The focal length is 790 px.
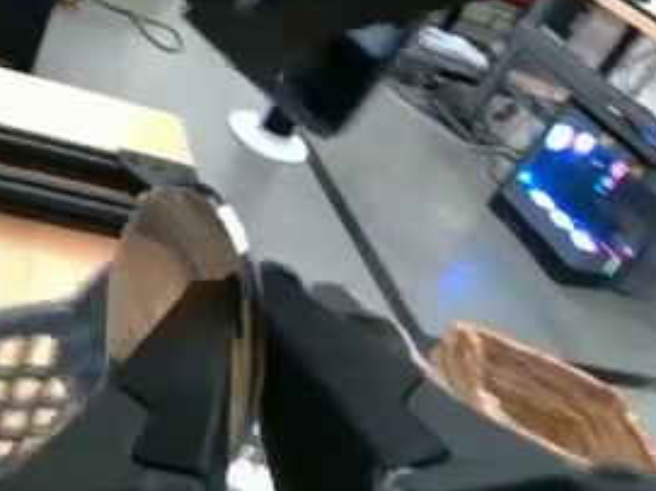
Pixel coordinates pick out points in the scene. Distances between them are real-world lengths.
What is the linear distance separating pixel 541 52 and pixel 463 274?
1.298 meters

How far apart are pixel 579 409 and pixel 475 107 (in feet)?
6.443

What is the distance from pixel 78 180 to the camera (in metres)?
0.512

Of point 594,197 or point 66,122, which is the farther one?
point 594,197

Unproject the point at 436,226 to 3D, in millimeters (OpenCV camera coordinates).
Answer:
(358, -73, 2861)

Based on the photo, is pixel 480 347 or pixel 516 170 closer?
pixel 480 347

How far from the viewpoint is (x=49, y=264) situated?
1.470ft

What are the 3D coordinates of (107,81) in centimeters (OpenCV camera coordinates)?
(-73.8, -55.2, 253.0)

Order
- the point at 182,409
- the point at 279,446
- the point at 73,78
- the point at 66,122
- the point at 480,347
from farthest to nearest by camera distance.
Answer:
the point at 73,78
the point at 480,347
the point at 66,122
the point at 279,446
the point at 182,409

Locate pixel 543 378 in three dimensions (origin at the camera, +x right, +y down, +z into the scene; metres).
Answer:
(0.489, 0.309, 2.020)

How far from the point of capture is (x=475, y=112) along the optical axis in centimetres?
373.6

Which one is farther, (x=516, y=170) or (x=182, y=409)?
(x=516, y=170)

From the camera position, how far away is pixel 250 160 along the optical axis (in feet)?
8.453

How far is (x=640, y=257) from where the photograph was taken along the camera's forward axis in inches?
120.57

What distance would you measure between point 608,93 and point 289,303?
10.863 feet

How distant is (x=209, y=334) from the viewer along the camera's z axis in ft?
0.280

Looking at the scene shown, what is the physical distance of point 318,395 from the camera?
82 millimetres

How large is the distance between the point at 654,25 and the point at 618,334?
45.22 inches

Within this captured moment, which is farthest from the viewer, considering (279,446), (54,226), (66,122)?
(66,122)

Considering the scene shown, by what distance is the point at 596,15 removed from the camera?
3.764 m

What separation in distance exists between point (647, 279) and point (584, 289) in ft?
1.062

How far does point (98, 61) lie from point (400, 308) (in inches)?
51.82

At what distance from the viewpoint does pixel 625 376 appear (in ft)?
8.759
